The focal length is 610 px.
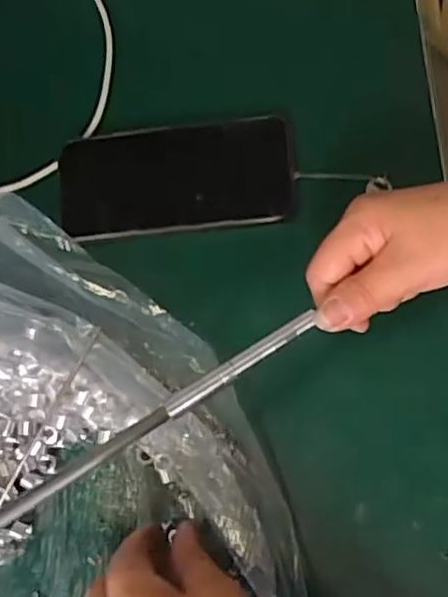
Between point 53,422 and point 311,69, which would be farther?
point 311,69

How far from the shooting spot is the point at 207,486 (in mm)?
358

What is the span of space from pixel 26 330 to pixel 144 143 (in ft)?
0.503

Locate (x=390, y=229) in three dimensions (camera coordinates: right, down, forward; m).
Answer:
(0.089, -0.035, 0.321)

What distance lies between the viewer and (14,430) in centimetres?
39.7

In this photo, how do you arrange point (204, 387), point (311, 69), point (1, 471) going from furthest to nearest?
point (311, 69) → point (1, 471) → point (204, 387)

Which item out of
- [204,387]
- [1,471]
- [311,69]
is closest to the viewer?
[204,387]

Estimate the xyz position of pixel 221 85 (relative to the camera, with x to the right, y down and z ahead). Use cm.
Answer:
(0.2, -16.2, 50.1)

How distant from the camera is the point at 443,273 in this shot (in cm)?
32.0

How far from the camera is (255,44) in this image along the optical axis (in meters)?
0.474

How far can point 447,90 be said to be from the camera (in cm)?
121.1

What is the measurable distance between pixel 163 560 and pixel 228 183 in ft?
0.820

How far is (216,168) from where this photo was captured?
17.15 inches

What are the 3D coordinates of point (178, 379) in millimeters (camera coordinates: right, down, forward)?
(-27, 54, 393)

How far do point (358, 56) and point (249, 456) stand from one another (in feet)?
1.005

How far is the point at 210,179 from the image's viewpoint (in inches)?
17.14

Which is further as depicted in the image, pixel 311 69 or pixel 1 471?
pixel 311 69

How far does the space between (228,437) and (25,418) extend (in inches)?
5.08

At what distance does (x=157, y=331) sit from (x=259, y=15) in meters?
0.241

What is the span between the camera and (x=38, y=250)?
0.405 metres

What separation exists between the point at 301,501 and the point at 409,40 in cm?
33.6

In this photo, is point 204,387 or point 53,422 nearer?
point 204,387

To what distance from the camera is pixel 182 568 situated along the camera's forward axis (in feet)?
1.033
